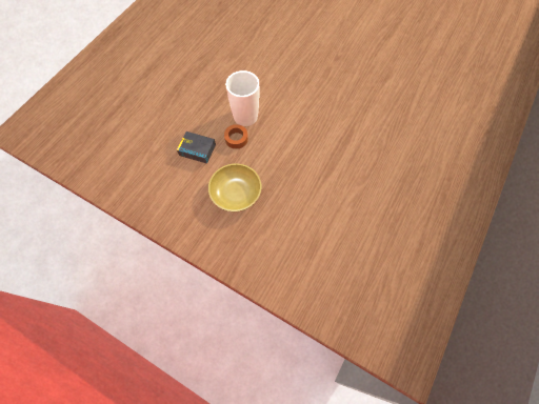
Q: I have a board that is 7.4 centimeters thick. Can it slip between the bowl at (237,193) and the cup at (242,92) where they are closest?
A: Yes.
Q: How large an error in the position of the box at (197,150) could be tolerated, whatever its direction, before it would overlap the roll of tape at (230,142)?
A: 2.1 centimeters.
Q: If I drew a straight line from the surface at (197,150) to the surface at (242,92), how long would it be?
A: 16.2 centimeters.
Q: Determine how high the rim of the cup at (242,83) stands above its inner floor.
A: 9.9 centimeters.
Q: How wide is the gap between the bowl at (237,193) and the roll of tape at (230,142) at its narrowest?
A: 5.2 centimeters.
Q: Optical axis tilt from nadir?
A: 24°.
